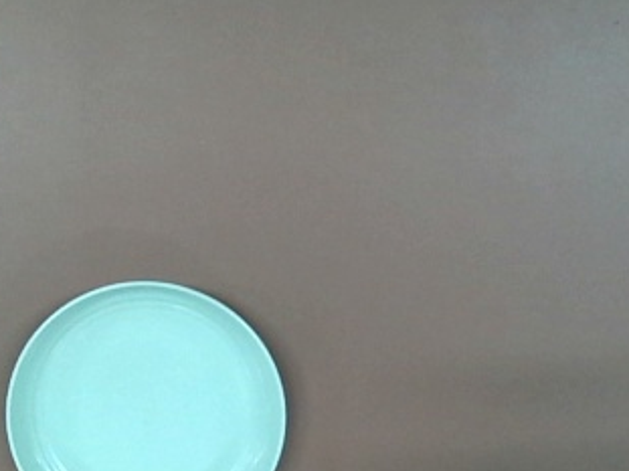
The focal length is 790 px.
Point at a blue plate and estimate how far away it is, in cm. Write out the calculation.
Location: (144, 391)
Edges: (7, 415), (284, 415)
Span in the image = 284 - 7 = 277 px
Actual span ≈ 19.7 cm
Distance = focal length · actual span / span in the image = 790 · 19.7 / 277 = 56.2 cm
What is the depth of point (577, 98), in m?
0.55
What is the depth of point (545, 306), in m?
0.57
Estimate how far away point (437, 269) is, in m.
0.56
